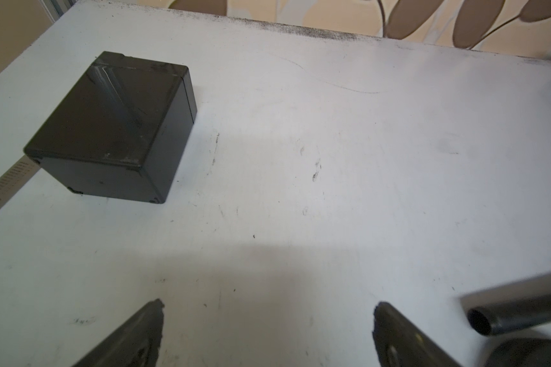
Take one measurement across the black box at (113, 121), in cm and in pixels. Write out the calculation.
Physical size ≈ 11.1 cm
Edges: (88, 194), (136, 58)
Size in pixels = √((136 − 88)² + (194 − 58)²) = 144 px
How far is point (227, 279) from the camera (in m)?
0.143
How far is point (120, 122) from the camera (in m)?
0.144
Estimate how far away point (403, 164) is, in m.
0.212
